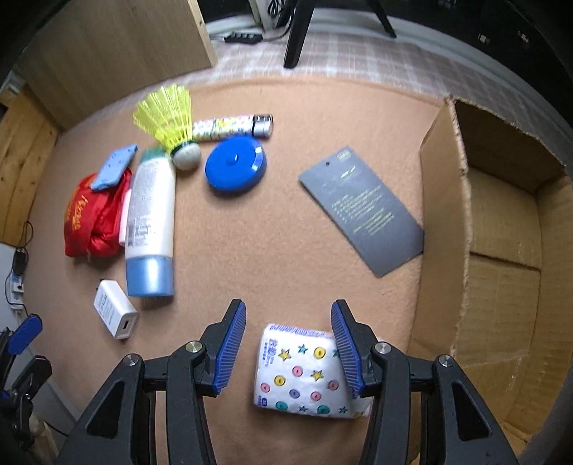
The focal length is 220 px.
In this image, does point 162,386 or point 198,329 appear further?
point 198,329

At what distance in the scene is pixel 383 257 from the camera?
0.142 metres

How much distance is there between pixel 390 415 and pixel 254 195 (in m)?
0.160

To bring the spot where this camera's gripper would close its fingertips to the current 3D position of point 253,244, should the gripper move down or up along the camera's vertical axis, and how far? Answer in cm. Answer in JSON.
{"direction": "up", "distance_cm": 3.9}

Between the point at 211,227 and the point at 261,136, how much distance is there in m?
0.088

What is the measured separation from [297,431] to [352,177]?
0.204 m

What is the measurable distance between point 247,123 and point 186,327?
7.05 inches

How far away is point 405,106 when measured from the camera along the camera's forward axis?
15.9 centimetres

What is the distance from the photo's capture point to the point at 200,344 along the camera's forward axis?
0.078 metres

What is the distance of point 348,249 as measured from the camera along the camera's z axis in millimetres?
148

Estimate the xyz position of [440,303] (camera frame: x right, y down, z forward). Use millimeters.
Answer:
(82, 30, 95)

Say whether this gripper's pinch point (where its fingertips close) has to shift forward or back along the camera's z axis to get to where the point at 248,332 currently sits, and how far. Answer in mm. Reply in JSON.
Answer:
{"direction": "forward", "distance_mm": 20}

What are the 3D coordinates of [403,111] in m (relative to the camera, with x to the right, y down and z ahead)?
(0.109, -0.129, 0.159)

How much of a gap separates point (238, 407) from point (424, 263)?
0.583ft

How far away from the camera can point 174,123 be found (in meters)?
0.152

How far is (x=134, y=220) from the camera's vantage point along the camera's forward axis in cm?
15.0

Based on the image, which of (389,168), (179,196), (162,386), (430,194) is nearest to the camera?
(162,386)

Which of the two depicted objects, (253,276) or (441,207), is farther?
(253,276)

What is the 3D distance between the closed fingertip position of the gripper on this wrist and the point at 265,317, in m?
0.029

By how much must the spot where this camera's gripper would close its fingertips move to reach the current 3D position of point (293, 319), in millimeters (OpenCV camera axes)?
(3, 13, 17)

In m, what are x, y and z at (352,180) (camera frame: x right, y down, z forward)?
(0.048, -0.051, 0.155)

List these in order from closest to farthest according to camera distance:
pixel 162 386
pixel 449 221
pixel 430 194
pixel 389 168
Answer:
pixel 162 386, pixel 449 221, pixel 430 194, pixel 389 168

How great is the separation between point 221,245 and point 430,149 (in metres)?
0.174

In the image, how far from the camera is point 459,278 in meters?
0.079

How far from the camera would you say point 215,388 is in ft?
0.209

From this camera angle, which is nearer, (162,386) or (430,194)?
(162,386)

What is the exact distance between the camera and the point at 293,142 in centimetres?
16.9
